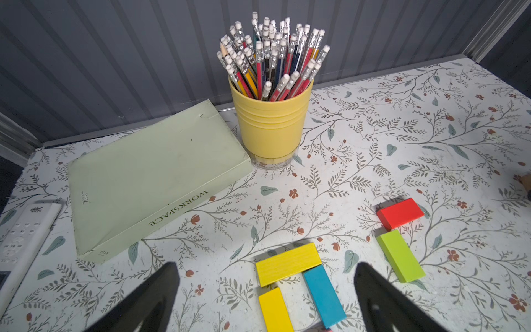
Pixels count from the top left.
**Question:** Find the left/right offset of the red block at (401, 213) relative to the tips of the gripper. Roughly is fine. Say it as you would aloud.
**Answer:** eight inches to the right

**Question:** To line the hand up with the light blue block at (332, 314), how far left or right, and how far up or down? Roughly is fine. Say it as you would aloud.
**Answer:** three inches to the right, seven inches down

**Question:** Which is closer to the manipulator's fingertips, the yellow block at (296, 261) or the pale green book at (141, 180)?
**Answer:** the yellow block

